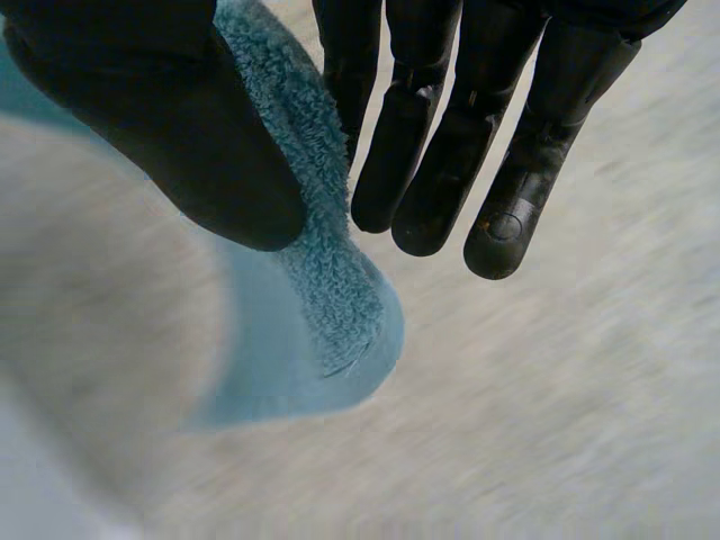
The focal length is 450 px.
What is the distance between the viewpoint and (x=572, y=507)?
605 mm

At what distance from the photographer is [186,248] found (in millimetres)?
652

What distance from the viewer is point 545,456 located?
23.39 inches

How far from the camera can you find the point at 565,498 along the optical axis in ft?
1.984
